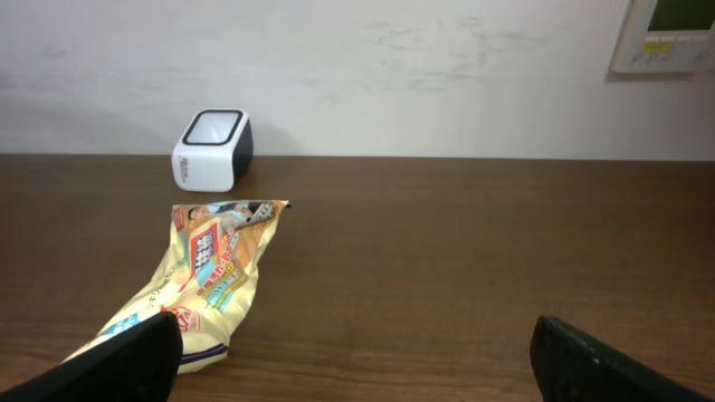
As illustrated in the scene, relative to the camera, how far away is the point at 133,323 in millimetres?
271

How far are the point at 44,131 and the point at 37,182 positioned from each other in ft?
0.495

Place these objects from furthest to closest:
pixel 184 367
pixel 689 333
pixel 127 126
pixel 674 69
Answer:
1. pixel 127 126
2. pixel 674 69
3. pixel 689 333
4. pixel 184 367

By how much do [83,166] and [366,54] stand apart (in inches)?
20.52

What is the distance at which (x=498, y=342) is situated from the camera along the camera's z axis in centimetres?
29.3

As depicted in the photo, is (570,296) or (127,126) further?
(127,126)

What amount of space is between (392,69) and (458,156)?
0.612ft

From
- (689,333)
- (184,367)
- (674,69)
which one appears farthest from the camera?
(674,69)

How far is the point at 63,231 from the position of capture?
1.467ft

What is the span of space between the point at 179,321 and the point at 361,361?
0.139 meters

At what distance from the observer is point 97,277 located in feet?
1.217

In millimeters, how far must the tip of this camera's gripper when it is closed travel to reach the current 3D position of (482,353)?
231

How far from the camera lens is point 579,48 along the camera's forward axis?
1.720ft

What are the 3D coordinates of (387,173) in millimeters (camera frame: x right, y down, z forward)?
(52, -42, 574)

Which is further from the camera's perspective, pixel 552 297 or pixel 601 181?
pixel 601 181

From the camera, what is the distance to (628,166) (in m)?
0.579

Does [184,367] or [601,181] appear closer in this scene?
[184,367]

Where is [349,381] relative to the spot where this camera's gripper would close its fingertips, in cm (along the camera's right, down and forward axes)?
(-0.4, 9.9, 17.1)

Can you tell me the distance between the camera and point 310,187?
53.7 cm

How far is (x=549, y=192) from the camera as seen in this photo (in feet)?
1.673

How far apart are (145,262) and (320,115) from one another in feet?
1.131

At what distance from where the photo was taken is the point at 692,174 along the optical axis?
55.1 cm

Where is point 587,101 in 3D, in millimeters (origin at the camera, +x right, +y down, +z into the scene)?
(363, -154, 560)

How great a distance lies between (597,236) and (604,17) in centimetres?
31.7

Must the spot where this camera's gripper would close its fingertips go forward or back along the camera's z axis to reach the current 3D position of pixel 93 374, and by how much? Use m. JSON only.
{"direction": "back", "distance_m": 0.031}

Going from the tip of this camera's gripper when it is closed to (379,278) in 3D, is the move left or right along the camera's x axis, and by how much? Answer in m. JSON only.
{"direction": "right", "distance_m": 0.025}

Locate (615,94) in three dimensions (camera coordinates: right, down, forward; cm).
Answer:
(40.1, -16.2, 55.1)
